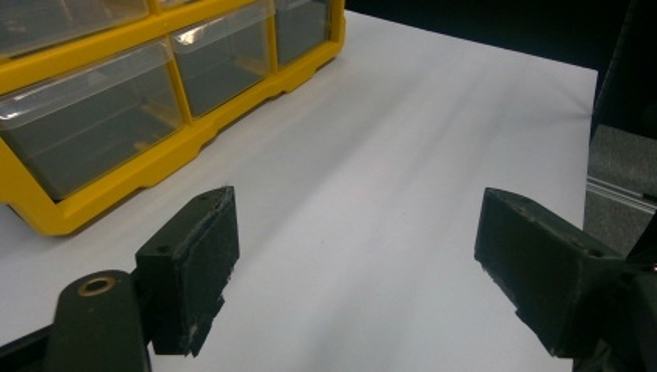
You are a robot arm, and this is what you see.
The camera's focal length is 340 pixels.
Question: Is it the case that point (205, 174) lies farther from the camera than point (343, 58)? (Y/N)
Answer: N

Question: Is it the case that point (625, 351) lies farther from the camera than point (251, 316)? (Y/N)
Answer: N

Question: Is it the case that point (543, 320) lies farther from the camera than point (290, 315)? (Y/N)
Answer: N

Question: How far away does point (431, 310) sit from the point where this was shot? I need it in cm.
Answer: 22.3 centimetres

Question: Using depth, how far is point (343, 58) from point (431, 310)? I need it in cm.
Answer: 36.2 centimetres

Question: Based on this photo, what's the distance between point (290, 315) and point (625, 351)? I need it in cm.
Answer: 18.2 centimetres

